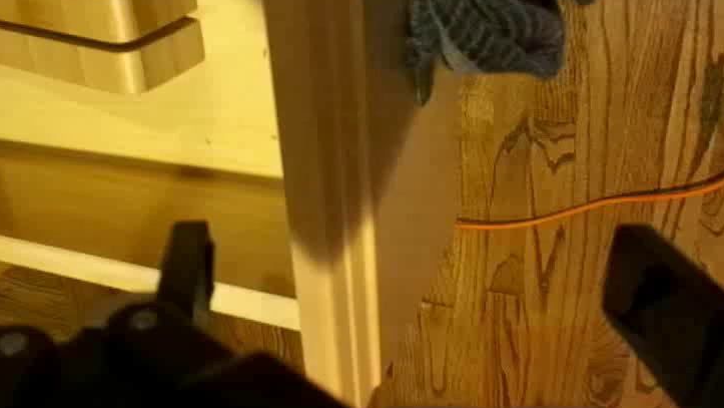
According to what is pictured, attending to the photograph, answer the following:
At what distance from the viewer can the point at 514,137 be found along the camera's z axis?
113.9 centimetres

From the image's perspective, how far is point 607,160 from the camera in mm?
1110

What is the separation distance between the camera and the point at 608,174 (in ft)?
3.672

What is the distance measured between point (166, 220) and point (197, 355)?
22.7 centimetres

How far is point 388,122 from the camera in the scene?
0.216 meters

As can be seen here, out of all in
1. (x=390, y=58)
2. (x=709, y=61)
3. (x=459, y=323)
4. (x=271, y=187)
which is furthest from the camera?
(x=459, y=323)

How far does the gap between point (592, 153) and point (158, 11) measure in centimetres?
92.5

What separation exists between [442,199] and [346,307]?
89 millimetres

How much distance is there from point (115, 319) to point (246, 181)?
22.7cm

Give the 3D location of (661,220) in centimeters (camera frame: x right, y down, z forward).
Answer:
(42.9, 2.3, 112.8)

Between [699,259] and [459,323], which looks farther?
[459,323]

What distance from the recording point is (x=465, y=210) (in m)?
1.230

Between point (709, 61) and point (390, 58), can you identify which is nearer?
point (390, 58)

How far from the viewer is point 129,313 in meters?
0.116

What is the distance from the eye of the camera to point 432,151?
26.9 centimetres

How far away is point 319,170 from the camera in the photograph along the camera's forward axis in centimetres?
19.2

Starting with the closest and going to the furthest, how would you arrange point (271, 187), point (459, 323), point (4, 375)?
point (4, 375)
point (271, 187)
point (459, 323)

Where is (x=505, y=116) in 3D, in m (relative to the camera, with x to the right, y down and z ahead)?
(0.210, -0.130, 1.127)

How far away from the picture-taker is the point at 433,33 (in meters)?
0.217

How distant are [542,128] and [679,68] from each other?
0.634ft

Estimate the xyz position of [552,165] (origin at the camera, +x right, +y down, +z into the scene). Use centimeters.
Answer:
(28.1, -5.8, 114.2)

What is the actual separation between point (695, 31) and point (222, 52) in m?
0.842
